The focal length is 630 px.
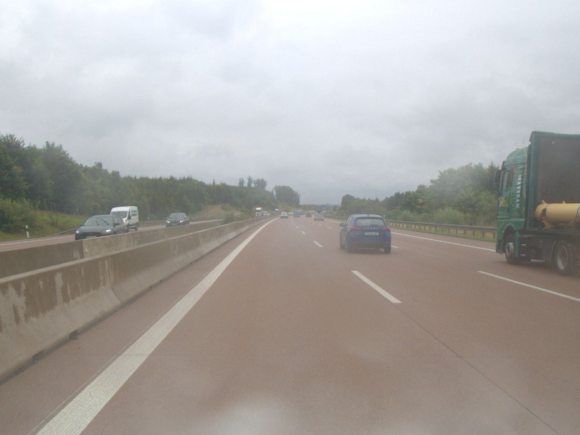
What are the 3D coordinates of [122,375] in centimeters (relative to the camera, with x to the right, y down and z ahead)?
(-158, 142, 599)

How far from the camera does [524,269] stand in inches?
706

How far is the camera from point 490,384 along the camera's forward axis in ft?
18.8

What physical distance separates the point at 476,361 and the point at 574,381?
99cm

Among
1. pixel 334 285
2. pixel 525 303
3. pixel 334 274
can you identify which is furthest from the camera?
pixel 334 274

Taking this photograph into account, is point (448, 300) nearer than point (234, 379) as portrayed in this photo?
No

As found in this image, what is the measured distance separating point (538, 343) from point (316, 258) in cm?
1431

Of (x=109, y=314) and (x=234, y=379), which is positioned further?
(x=109, y=314)

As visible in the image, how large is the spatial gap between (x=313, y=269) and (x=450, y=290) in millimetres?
5372

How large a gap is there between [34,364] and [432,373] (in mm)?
3915

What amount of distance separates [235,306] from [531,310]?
4.80 m

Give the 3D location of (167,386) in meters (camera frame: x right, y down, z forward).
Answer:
(-1.09, 1.44, 5.66)

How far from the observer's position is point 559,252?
57.1ft

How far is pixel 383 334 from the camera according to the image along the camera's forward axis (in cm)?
810

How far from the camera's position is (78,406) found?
16.4ft

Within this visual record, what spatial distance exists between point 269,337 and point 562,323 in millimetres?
4346

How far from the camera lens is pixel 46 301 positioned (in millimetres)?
7148

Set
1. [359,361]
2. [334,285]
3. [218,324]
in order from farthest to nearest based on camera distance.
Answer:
[334,285] > [218,324] > [359,361]

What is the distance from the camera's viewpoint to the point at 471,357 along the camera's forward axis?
22.4 feet

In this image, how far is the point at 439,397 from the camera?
5.41m

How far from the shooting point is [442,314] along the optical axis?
9.89 metres

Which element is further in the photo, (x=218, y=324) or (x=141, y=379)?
(x=218, y=324)

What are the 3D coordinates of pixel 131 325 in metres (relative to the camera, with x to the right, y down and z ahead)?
(-2.12, 1.38, 8.48)
